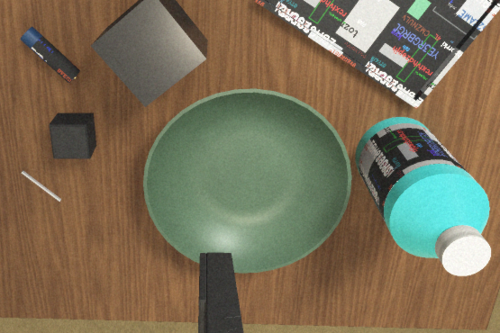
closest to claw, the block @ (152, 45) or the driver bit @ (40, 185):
block
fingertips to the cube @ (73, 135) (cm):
31.8
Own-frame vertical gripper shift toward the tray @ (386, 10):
up
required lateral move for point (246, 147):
right
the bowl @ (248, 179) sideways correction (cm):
7.6 to the right
